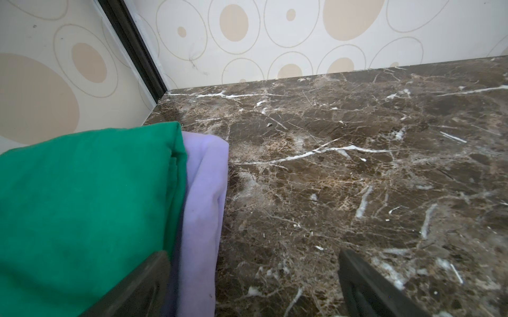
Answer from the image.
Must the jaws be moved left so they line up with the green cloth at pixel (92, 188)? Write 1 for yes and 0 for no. 1
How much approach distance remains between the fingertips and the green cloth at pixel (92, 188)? 5.1cm
